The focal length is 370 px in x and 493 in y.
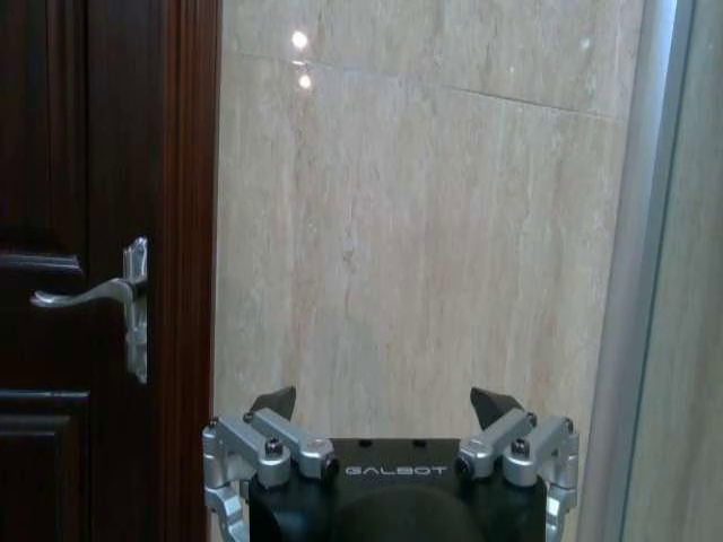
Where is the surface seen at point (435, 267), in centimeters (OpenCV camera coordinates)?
(8.8, -1.0, 45.1)

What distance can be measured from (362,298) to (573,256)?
0.927 feet

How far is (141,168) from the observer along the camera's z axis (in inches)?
19.04

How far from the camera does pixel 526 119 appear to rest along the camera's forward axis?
1.467ft

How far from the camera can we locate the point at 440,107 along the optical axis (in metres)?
0.431

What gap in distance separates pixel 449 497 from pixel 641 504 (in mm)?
531

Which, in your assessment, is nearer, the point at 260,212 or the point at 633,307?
the point at 260,212

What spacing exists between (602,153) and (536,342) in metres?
0.203

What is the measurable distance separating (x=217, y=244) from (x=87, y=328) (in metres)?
0.243

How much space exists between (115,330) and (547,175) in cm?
59.9

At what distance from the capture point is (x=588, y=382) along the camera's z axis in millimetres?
497

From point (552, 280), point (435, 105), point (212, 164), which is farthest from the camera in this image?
point (552, 280)

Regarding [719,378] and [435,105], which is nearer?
[435,105]

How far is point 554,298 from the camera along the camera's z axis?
1.567 feet

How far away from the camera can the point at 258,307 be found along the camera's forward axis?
427 mm

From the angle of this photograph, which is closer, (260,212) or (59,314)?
(260,212)

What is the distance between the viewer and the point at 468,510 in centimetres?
11.7

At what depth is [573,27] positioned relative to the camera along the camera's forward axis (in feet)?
1.453

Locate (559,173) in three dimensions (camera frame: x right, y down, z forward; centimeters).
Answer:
(24.9, -10.0, 46.1)

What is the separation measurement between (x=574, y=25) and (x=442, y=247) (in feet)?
0.861

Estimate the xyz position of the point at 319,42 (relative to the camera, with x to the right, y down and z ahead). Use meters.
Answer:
(-0.051, -0.197, 0.404)

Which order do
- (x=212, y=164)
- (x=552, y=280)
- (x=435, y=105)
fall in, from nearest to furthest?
1. (x=212, y=164)
2. (x=435, y=105)
3. (x=552, y=280)

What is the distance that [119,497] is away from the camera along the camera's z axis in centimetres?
52.6
